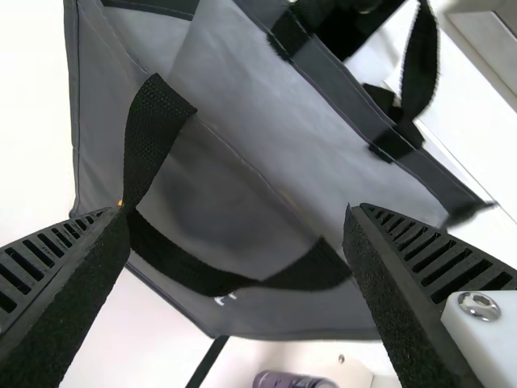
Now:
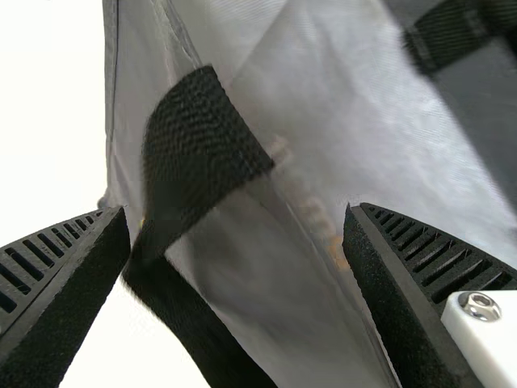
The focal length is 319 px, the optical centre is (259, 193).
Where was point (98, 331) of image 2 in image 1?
[96, 321]
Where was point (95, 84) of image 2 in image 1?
[41, 112]
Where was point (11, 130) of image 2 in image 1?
out of view
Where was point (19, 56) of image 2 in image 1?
out of view
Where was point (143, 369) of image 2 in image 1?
[143, 343]
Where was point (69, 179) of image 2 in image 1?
[38, 200]
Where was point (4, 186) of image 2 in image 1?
out of view
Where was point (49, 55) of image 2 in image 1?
out of view
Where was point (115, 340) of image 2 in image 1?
[113, 326]
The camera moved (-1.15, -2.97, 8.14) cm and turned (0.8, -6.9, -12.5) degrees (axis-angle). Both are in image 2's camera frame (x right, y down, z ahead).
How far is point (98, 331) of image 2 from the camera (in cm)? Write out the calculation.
Same point in image 1: (96, 321)
Lens distortion: small
Without the rotation = (96, 321) rotated by (-0.8, 6.9, 12.5) degrees = (118, 286)
Disparity in y = 286 - 331 = -45 px
Pixels from centre = 286 - 193 = 93 px
Depth = (focal length * move down - pixels from centre * move ahead) / disparity = (319 * (-2.97) - 93 * 8.14) / (-45) = (-947.43 - 757.02) / (-45) = -1704.45 / (-45) = 37.9 cm
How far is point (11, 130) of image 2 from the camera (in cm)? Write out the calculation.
Same point in image 1: out of view, so can't triangulate
Estimated depth: about 39.6 cm
